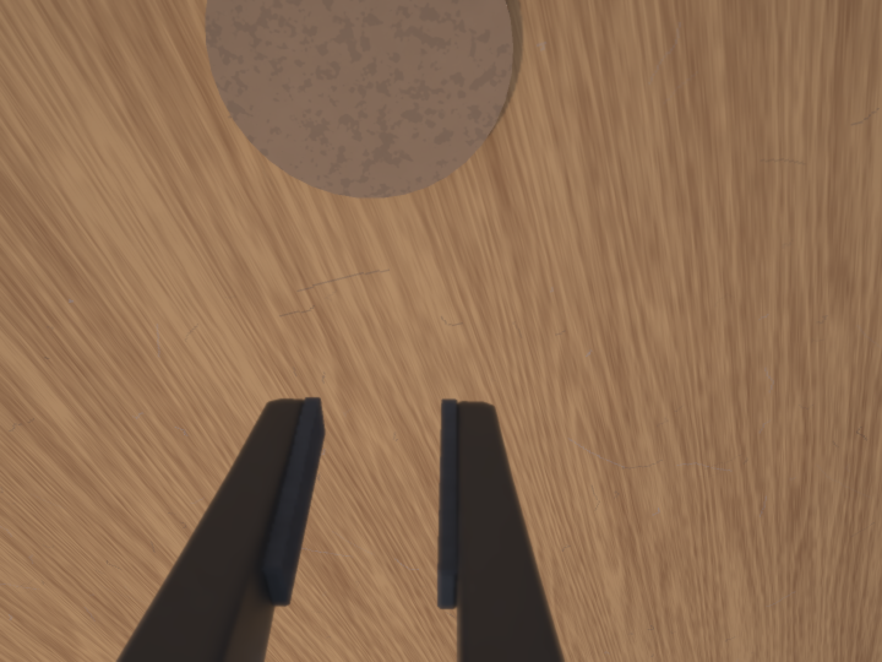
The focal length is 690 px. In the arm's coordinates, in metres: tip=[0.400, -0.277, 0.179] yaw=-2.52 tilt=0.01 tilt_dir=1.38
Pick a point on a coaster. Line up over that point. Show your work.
Coaster: pixel (363, 86)
Where the gripper would land: (423, 105)
Gap right in the picture ≈ -0.018 m
Gap up in the picture ≈ 0.006 m
Picture right, in the arm's axes = (cos(yaw), sin(yaw)) = (cos(-2.52), sin(-2.52)) = (-0.813, -0.582)
Picture up, in the arm's axes = (-sin(yaw), cos(yaw)) = (0.582, -0.813)
Move = gap right × picture right + gap up × picture up = -0.018 × (-0.813, -0.582) + 0.006 × (0.582, -0.813) = (0.018, 0.006) m
Target = tip + move = (0.400, -0.277) + (0.018, 0.006) = (0.418, -0.271) m
Distance to move = √(0.018² + 0.006²) = 0.019 m
Lined up to begin with (within 0.02 m)? 0.019 < 0.02, so yes
